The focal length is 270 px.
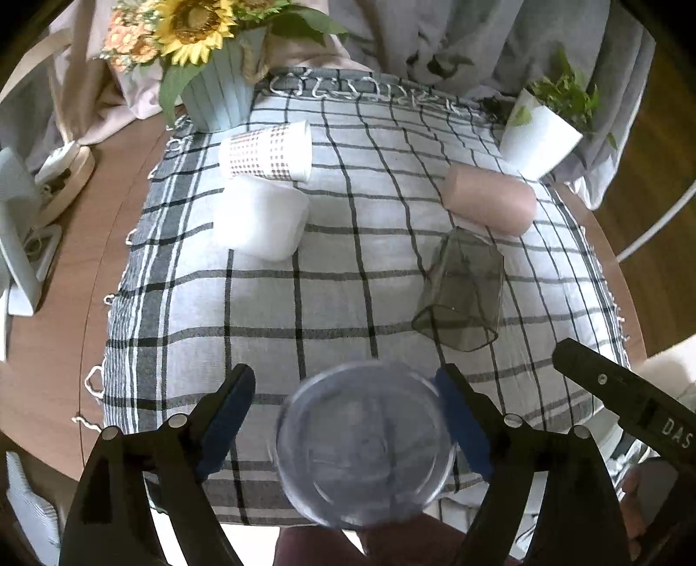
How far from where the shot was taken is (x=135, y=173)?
266 mm

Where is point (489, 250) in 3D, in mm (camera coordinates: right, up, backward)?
(133, 42, -217)

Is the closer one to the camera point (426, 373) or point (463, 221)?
point (426, 373)

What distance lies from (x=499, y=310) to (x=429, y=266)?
0.087 m

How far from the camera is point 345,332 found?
0.217 metres

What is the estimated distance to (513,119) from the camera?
0.305 metres

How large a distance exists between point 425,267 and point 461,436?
0.649 feet

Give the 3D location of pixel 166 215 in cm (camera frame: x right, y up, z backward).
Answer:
(-19.7, 8.8, -23.7)

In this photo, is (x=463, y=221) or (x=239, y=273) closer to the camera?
(x=239, y=273)

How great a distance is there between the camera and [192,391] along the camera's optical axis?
17.6 cm

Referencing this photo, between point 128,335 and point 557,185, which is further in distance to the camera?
point 557,185

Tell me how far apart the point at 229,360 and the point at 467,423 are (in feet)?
0.579

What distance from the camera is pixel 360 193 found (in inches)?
11.26

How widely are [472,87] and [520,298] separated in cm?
45.3

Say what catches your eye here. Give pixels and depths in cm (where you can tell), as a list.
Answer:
- pink cup [491, 203]: 25.6 cm
- smoky glass [461, 296]
- sunflower vase [217, 92]: 24.5 cm
- patterned paper cup [267, 150]: 22.8 cm
- white cup [261, 224]: 18.8 cm
- white plant pot [539, 134]: 30.4 cm

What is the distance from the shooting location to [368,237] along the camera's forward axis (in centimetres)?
26.0

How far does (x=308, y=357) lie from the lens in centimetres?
20.4

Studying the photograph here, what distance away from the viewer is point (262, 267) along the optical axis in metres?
0.229
